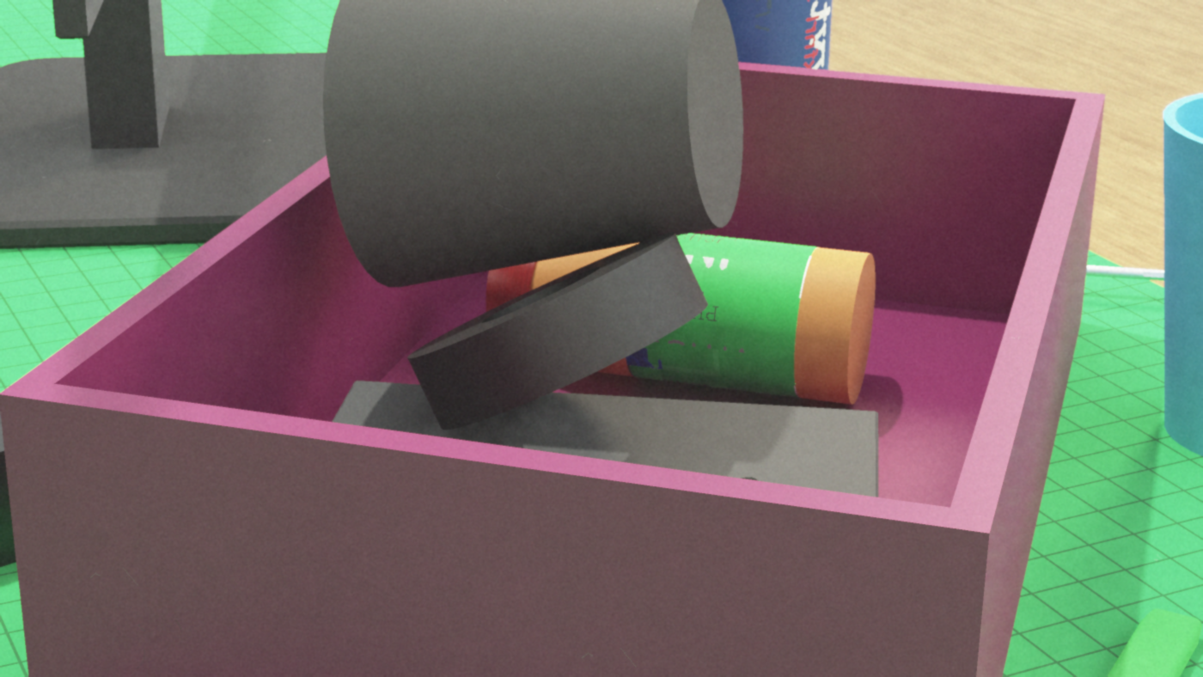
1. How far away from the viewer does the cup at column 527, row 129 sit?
approximately 509 millimeters
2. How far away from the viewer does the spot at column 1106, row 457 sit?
approximately 582 millimeters
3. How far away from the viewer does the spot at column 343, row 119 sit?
approximately 515 millimeters
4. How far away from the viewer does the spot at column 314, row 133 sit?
approximately 819 millimeters
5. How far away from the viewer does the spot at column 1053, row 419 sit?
approximately 566 millimeters
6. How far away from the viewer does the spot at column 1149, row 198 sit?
approximately 3683 millimeters
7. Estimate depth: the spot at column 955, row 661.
approximately 391 millimeters
